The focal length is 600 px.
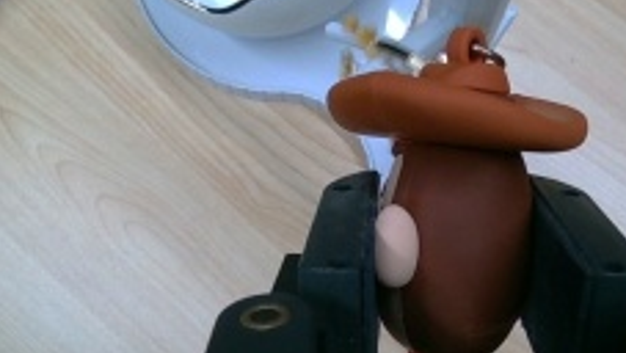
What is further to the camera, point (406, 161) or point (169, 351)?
point (169, 351)

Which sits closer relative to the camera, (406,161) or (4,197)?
(406,161)

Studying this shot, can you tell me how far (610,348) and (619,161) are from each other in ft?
0.953

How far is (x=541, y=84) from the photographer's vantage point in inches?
13.31

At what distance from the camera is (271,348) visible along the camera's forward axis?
6.7 centimetres

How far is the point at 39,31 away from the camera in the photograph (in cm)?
37.2

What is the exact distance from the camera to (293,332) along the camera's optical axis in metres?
0.069

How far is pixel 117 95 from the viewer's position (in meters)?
0.360

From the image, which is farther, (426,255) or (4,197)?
(4,197)

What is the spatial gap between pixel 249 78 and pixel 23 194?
139mm

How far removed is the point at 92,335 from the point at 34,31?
176 millimetres

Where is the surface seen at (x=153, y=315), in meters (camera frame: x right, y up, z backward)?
(-0.084, -0.075, -0.333)

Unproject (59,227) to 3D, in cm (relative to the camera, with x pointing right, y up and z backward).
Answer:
(-13.6, -2.8, -34.8)

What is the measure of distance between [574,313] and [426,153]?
0.033 m

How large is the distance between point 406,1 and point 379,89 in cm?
27.4

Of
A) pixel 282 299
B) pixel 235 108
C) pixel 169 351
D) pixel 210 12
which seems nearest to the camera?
pixel 282 299

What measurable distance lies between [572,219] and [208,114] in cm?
28.8

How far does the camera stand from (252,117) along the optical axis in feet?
1.149

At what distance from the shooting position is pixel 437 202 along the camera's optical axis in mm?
89

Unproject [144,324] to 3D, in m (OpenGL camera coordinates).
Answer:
(-0.088, -0.079, -0.333)

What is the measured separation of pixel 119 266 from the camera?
34.0cm

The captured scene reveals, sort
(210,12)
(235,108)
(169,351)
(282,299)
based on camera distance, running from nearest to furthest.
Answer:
1. (282,299)
2. (210,12)
3. (169,351)
4. (235,108)

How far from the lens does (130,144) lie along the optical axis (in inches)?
13.92
